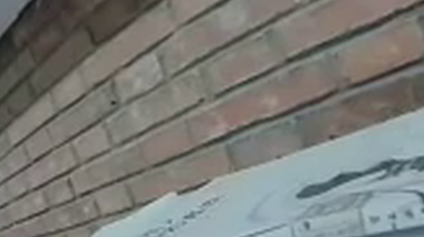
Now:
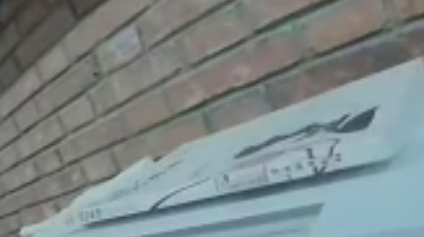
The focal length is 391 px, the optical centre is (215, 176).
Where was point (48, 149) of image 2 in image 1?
[59, 179]
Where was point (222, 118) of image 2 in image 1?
[248, 151]
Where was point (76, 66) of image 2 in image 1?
[93, 93]
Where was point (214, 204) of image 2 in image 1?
out of view
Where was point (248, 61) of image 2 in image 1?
[277, 91]
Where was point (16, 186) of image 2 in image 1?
[25, 216]
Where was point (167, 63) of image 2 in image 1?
[190, 92]
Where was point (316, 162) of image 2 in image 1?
out of view
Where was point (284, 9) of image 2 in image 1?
[318, 37]
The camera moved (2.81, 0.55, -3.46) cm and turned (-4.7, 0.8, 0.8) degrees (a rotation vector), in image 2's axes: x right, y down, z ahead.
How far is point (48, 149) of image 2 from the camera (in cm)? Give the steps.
Same point in image 1: (59, 179)
Lens distortion: too large to triangulate
Depth ≈ 87.1 cm
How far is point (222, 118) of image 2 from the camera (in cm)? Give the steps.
Same point in image 1: (248, 151)
Lens distortion: small
With the camera's turn undone = (248, 151) rotated by (4.7, -0.8, -0.8) degrees = (242, 118)
Parallax in x = 242 − 222 = 20 px
Pixels from centre = 242 − 215 = 27 px
Depth = (focal length × move right − pixels from centre × move ahead) ÷ parallax = (391 × 2.81 − 27 × (-3.46)) ÷ 20 = (1098.71 − (-93.42)) ÷ 20 = 1192.13 ÷ 20 = 59.6 cm
